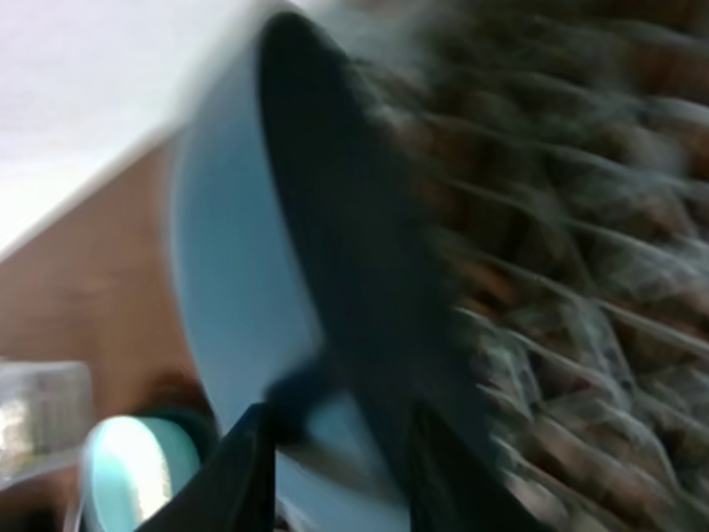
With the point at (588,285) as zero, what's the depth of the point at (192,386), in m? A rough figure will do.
0.19
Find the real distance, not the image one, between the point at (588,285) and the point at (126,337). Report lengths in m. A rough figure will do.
0.47
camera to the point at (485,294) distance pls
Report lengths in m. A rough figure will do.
0.31
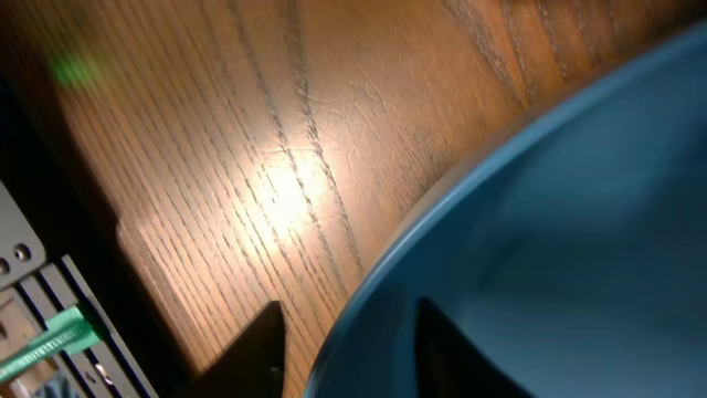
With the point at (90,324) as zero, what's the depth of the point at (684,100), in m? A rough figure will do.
-0.08
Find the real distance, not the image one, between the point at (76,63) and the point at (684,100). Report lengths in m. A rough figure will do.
0.23
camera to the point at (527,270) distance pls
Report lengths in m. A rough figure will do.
0.12
